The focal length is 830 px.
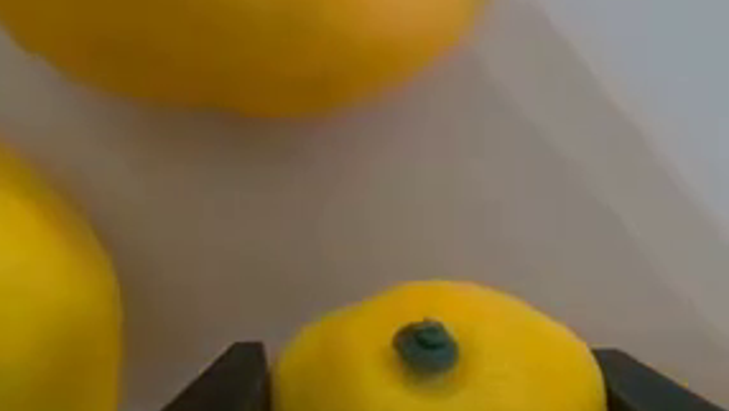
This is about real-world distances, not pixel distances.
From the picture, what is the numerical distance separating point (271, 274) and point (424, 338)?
0.215 ft

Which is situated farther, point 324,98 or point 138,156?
point 138,156

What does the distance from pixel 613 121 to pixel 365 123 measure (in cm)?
4.5

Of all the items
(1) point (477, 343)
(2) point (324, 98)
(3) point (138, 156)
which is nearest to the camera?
(1) point (477, 343)

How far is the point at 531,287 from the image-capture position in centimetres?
15.1

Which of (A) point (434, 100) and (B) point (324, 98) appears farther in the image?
(A) point (434, 100)

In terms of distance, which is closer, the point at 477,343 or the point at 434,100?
the point at 477,343

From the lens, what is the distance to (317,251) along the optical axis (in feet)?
0.48

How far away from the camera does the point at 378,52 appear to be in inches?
4.22

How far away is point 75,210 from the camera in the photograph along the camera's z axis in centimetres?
13.4

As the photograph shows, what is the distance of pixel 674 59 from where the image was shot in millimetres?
152

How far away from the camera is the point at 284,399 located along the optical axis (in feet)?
0.30

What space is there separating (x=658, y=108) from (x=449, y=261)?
0.05 metres

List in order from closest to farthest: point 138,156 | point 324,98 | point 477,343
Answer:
point 477,343 → point 324,98 → point 138,156

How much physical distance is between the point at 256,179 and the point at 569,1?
0.06 metres

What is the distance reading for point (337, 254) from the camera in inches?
5.81

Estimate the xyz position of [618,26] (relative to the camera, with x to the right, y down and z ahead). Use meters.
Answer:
(0.045, -0.032, 0.151)

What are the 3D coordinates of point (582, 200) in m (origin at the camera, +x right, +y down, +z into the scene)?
(0.039, -0.001, 0.151)

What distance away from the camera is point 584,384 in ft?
0.29

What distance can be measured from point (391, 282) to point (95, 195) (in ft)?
0.18

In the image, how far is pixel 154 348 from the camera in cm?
14.5

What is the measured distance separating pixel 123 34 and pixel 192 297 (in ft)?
0.18

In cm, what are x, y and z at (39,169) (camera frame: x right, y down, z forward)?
(-5.6, -0.6, 14.3)
